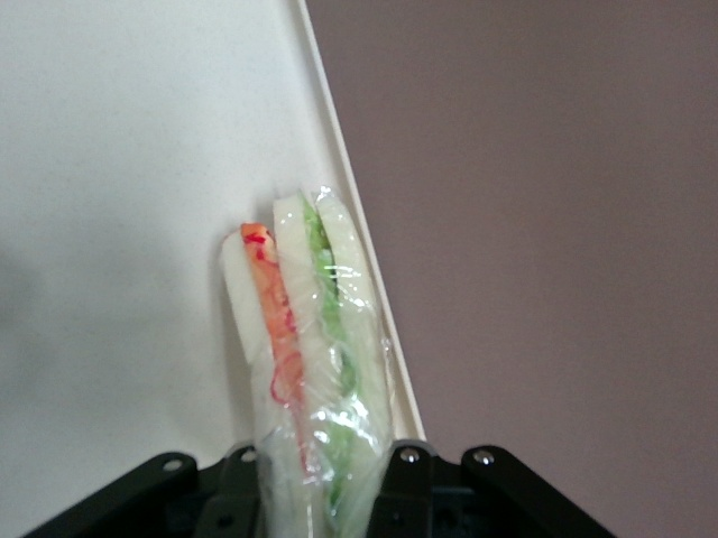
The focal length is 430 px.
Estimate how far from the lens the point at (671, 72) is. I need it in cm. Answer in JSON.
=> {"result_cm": 28.8}
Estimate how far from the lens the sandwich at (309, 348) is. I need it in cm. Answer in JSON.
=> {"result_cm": 12.9}
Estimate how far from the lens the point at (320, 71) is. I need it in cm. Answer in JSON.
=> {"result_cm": 20.7}
